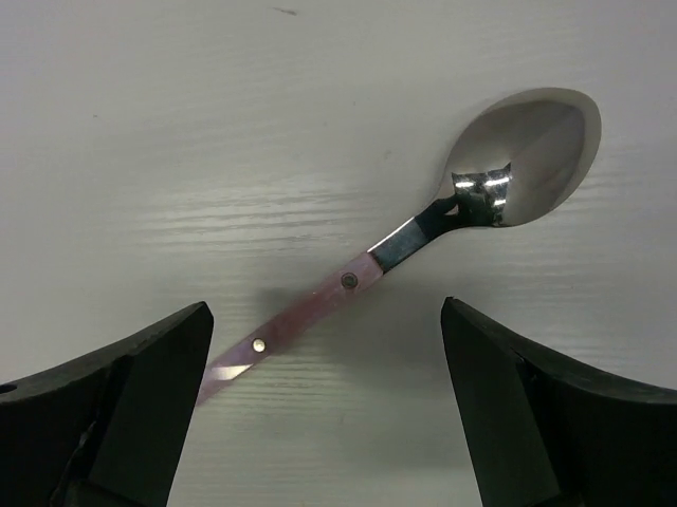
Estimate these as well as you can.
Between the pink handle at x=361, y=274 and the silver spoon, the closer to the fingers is the pink handle.
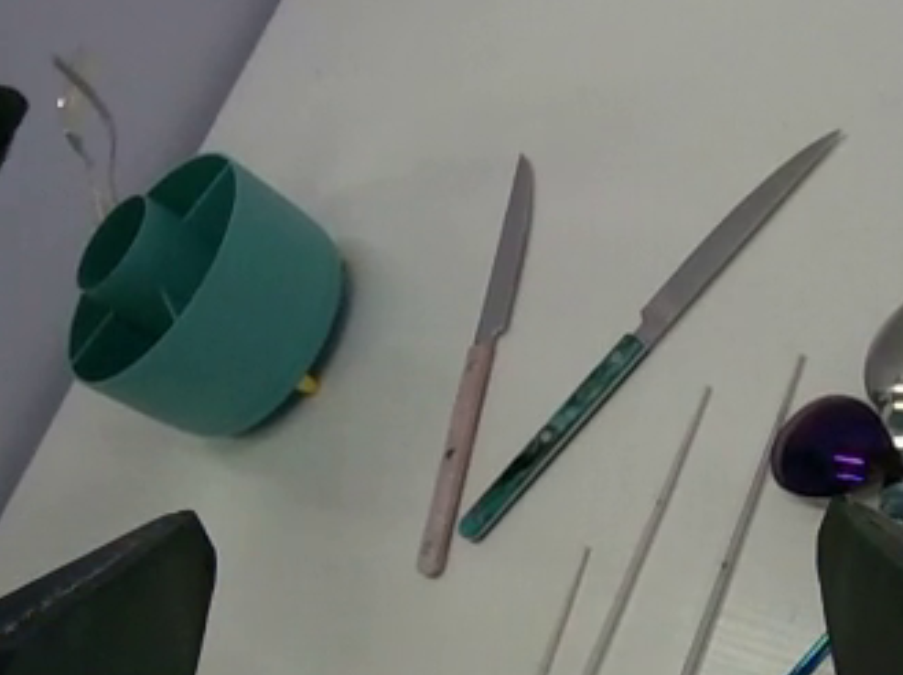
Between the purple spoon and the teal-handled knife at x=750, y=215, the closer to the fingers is the purple spoon.
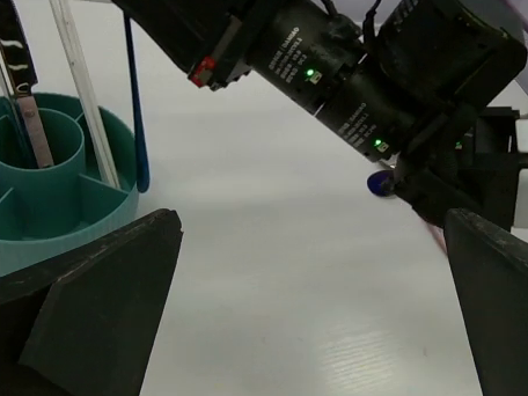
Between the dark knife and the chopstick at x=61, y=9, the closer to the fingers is the dark knife.
